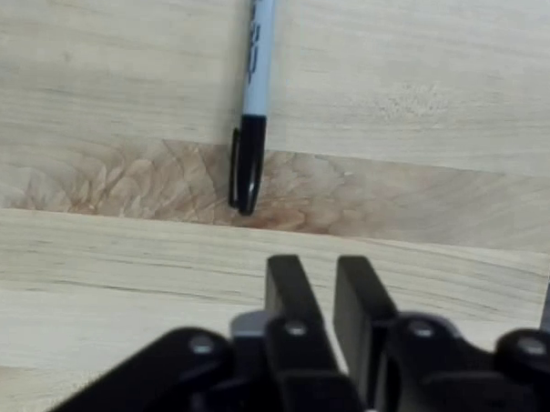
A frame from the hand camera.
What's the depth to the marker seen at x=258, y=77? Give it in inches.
About 13.2in.
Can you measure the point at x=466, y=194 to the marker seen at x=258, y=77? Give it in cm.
Close to 13.4cm.
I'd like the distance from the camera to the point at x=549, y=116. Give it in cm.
It's 38.4cm away.
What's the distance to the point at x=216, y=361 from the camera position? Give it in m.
0.114m or so.
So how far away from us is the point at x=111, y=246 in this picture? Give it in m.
It's 0.339m away.
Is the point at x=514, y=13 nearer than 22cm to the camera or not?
no
